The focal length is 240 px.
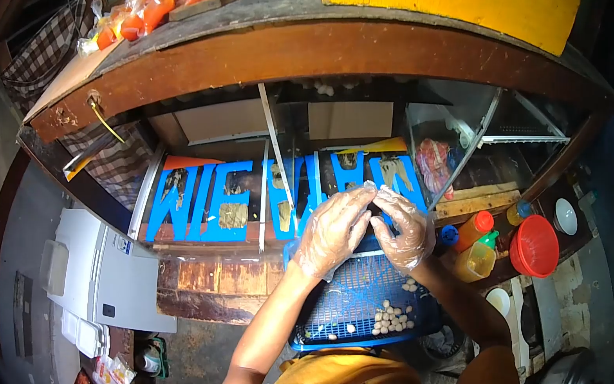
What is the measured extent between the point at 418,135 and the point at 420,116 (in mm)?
71

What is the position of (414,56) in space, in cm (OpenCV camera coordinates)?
(11.2, -14.4, 20.9)

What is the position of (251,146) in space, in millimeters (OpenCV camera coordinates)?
(-189, -152, 799)

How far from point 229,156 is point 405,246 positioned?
68.8 cm

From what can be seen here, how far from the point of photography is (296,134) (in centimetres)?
77.1

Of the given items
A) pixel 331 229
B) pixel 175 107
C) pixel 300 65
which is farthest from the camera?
pixel 175 107

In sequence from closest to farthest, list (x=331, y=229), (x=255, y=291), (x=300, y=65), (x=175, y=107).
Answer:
(x=300, y=65), (x=331, y=229), (x=175, y=107), (x=255, y=291)

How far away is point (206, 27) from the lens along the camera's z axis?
181 mm

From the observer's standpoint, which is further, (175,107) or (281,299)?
(175,107)

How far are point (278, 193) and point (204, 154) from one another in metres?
0.371

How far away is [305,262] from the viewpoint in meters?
0.362

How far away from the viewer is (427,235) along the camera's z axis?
13.75 inches

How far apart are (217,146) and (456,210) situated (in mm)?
800

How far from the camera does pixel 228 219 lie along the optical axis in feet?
2.047

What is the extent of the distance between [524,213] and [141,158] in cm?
147.3

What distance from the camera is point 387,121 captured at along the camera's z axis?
714mm

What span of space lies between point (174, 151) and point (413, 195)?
83.8 cm

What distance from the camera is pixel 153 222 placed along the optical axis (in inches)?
24.71

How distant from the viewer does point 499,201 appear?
585 mm

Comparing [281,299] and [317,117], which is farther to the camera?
[317,117]

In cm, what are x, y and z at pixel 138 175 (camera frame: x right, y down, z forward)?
(-83.6, -6.9, 98.5)

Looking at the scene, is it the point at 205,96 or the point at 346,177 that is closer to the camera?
the point at 205,96

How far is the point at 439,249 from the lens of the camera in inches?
24.11
